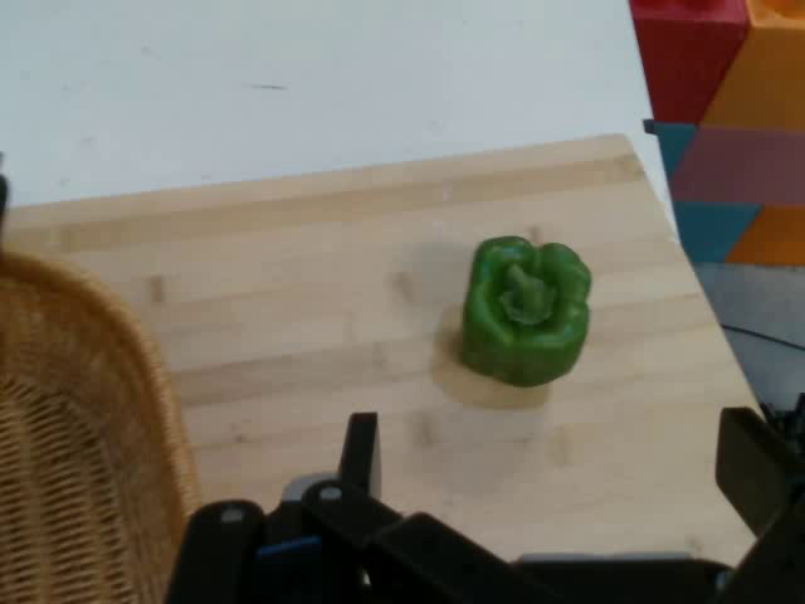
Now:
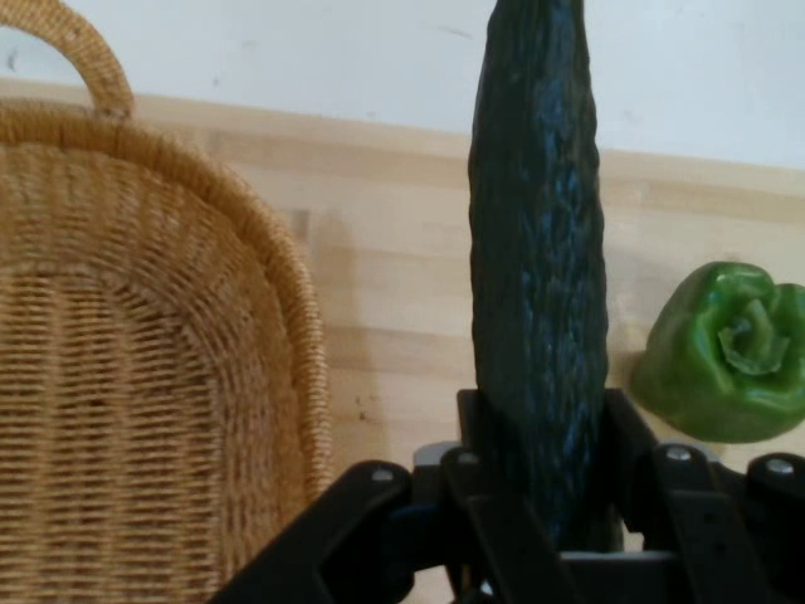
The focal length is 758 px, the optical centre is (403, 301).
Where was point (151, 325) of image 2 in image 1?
[39, 407]
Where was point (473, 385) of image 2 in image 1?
[329, 388]
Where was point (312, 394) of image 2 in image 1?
[165, 430]
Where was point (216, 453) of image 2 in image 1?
[117, 499]
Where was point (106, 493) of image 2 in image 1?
[31, 554]
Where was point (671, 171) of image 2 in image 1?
[469, 166]
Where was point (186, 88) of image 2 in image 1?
[36, 194]
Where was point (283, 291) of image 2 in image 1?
[133, 352]
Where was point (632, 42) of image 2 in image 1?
[422, 60]
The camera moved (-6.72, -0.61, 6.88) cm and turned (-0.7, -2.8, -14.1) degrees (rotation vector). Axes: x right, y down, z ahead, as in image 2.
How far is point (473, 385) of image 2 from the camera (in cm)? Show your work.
In image 1: (329, 388)
Lens distortion: small
With the camera's turn undone = (329, 388) rotated by (0.7, 2.8, 14.1) degrees = (348, 362)
Shift in x = 348 - 473 = -125 px
Pixels from centre = 348 - 403 = -55 px
Depth = (focal length * move right - pixels from centre * move ahead) / shift = (758 * (-6.72) - (-55) * 6.88) / (-125) = (-5093.76 - (-378.4)) / (-125) = -4715.36 / (-125) = 37.7 cm
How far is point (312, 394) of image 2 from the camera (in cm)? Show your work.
In image 1: (165, 430)
Lens distortion: small
With the camera's turn undone = (165, 430) rotated by (0.7, 2.8, 14.1) degrees = (183, 362)
Shift in x = 183 - 312 = -129 px
Pixels from centre = 183 - 403 = -220 px
Depth = (focal length * move right - pixels from centre * move ahead) / shift = (758 * (-6.72) - (-220) * 6.88) / (-129) = (-5093.76 - (-1513.6)) / (-129) = -3580.16 / (-129) = 27.8 cm
